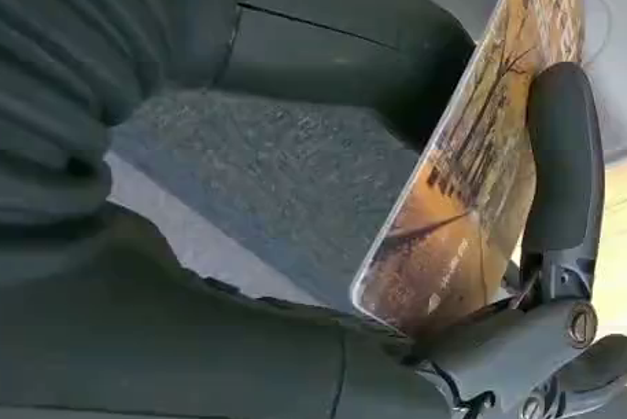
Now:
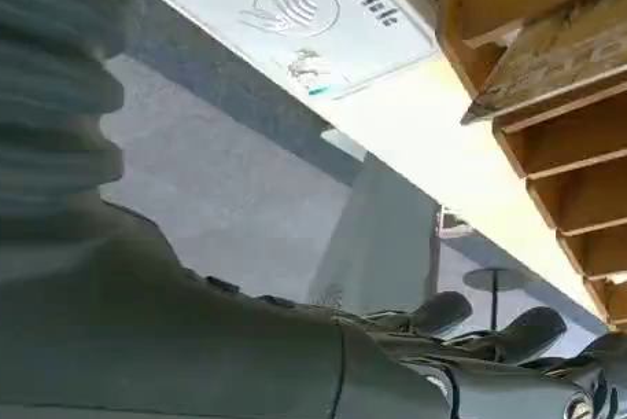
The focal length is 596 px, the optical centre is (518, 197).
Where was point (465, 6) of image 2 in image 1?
out of view
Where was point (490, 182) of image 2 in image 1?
out of view
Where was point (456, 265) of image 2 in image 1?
out of view
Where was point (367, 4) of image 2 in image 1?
out of view
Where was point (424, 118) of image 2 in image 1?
out of view
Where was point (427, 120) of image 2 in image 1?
out of view
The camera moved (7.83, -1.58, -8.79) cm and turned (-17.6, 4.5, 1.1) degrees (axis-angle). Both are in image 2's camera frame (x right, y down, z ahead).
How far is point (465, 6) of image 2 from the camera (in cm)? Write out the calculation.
In image 1: out of view, so can't triangulate
Depth by eye ~ 19.1 cm
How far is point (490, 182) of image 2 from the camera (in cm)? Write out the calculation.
In image 1: out of view, so can't triangulate
Depth by eye ~ 39.2 cm
